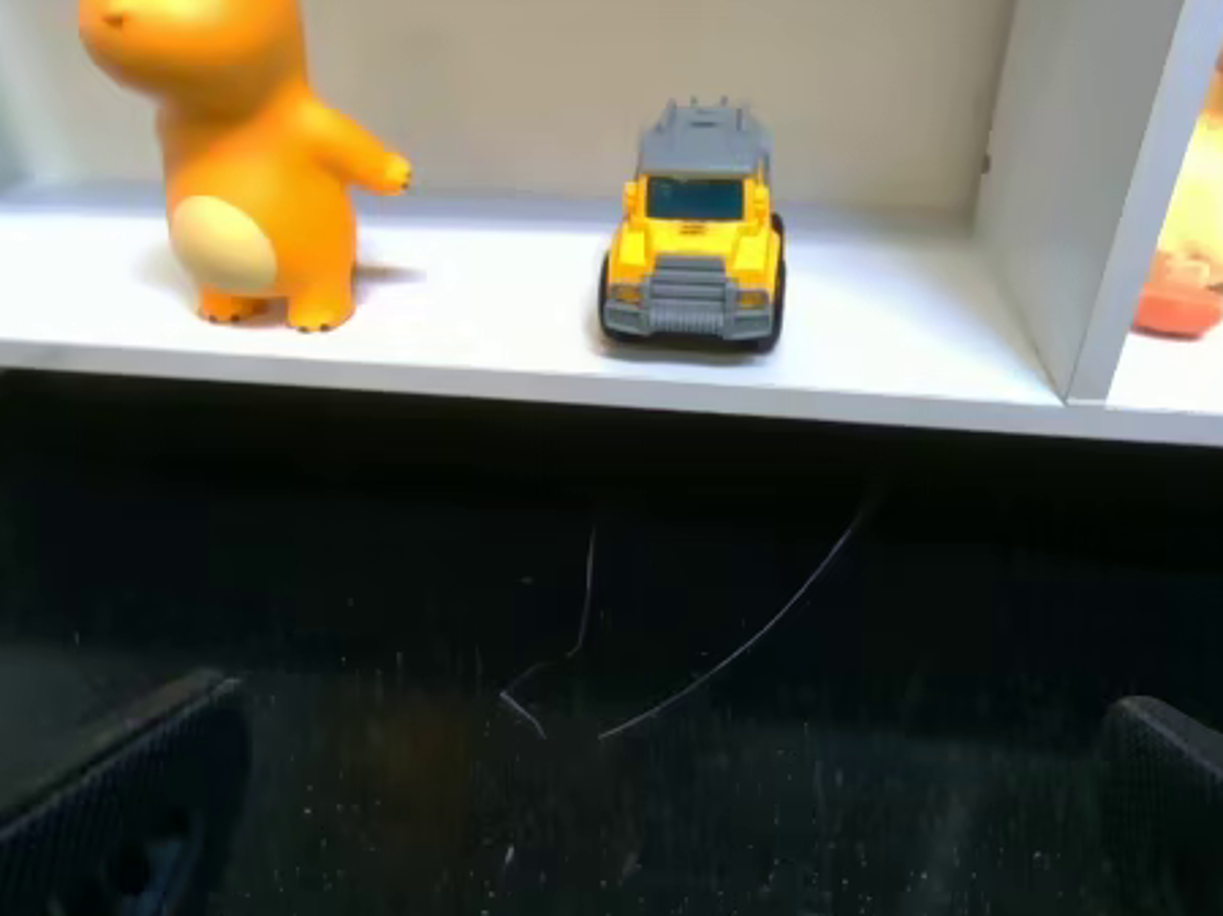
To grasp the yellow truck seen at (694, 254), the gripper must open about 5.3 cm.
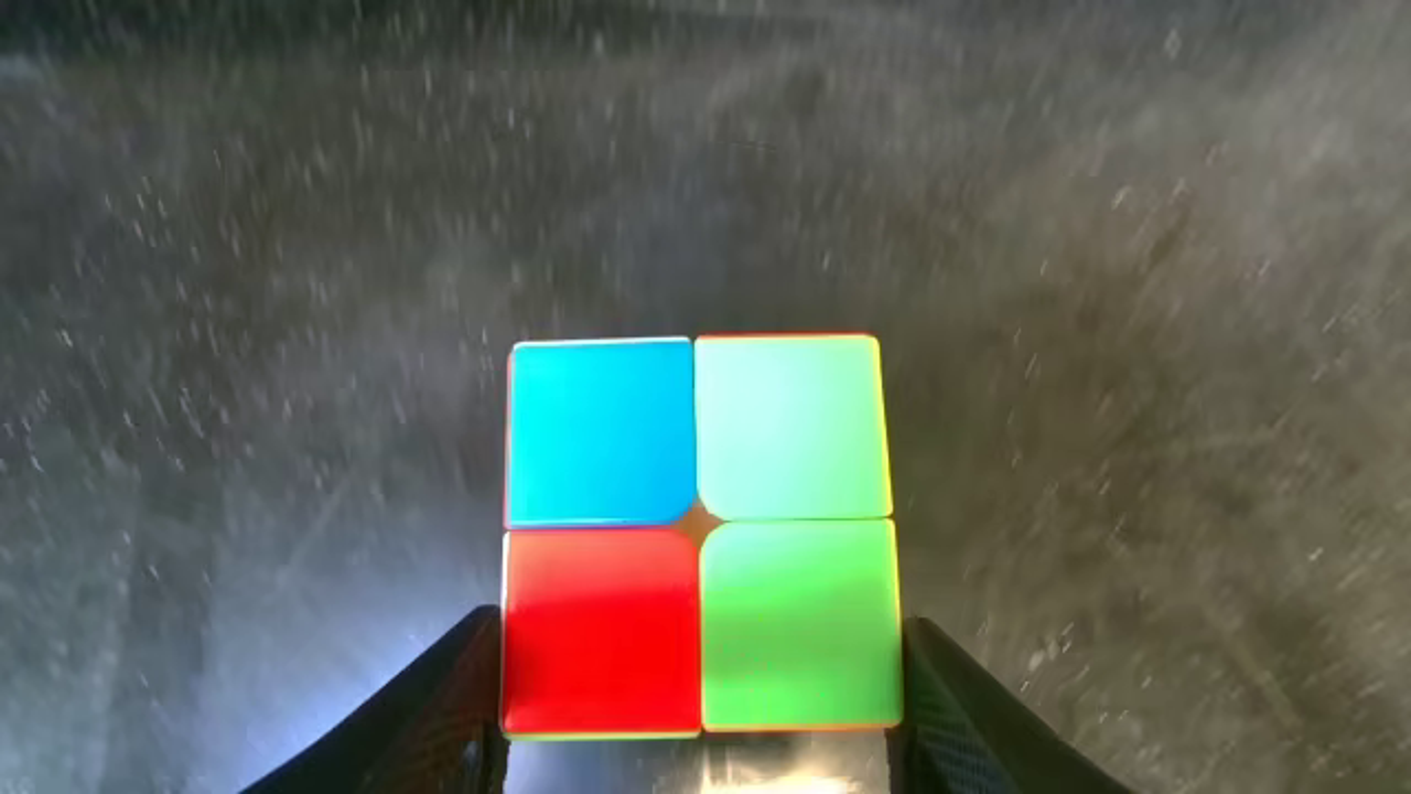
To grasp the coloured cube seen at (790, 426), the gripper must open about 2.3 cm.
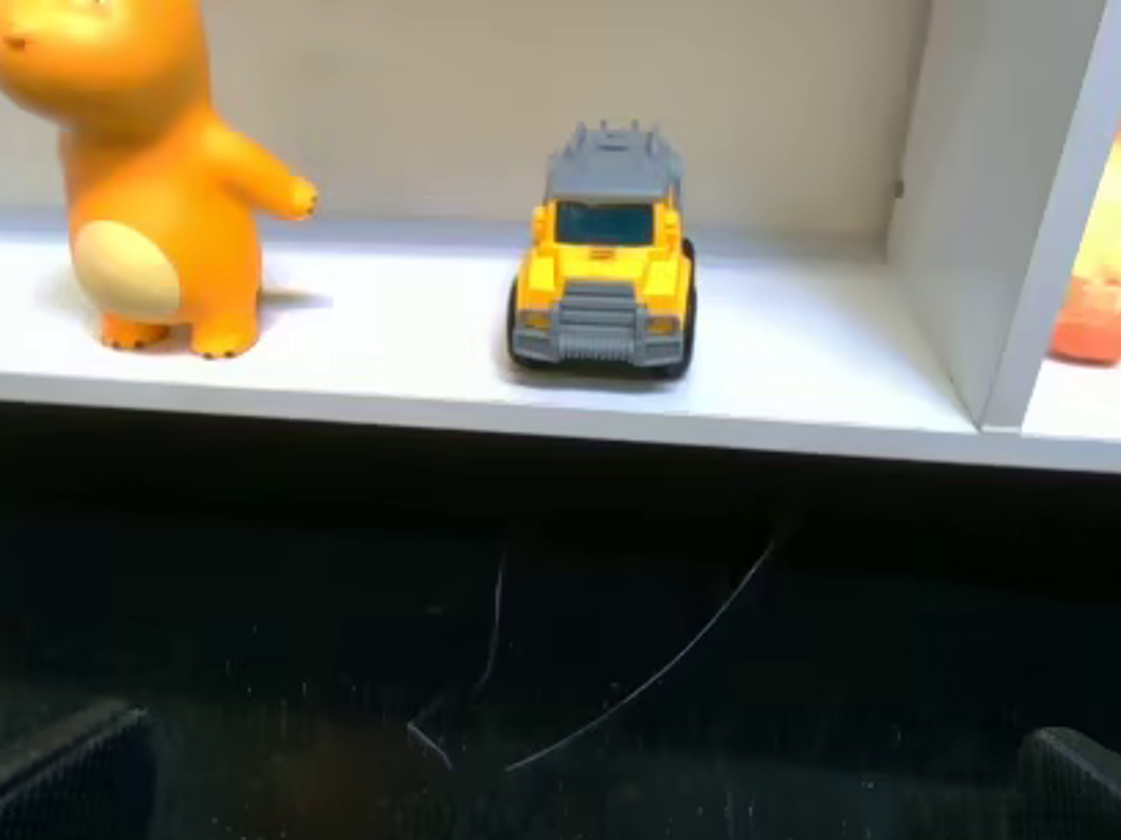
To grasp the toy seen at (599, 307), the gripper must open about 5.3 cm.
